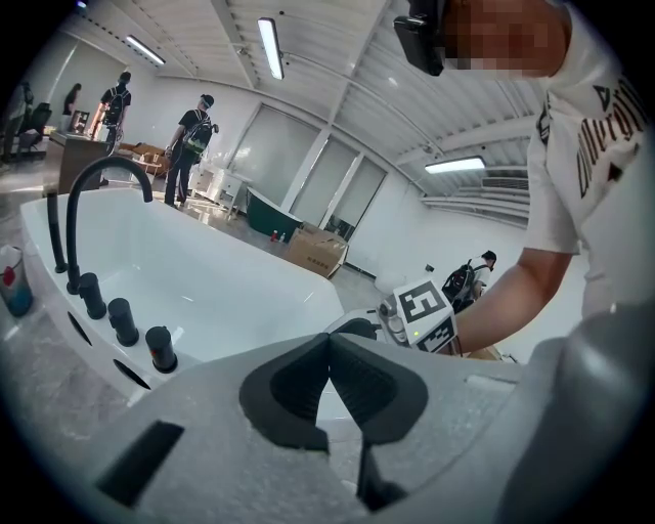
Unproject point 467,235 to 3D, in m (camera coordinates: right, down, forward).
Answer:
(2.965, -0.497, 2.628)

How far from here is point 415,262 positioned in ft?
12.20

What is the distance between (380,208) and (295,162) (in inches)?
92.65

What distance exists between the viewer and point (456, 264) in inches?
104.99

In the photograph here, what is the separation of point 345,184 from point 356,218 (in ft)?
2.96

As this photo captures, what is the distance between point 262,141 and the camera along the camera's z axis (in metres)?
2.86

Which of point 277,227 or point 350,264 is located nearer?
point 277,227

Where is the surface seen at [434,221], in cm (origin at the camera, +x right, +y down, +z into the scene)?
(282.8, -100.2, 358.7)

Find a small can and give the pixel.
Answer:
(14, 282)

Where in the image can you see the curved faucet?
[73,220]

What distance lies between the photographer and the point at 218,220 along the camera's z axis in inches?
94.89

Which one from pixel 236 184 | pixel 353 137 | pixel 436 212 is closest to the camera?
pixel 236 184

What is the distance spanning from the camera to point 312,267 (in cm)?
238.5

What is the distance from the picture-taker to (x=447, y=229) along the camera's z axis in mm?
3142

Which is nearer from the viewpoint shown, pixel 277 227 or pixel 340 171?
pixel 277 227

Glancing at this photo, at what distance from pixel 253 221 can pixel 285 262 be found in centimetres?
236.5

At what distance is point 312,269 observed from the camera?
2.41 m

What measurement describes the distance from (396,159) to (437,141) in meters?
1.28

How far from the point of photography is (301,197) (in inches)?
138.49
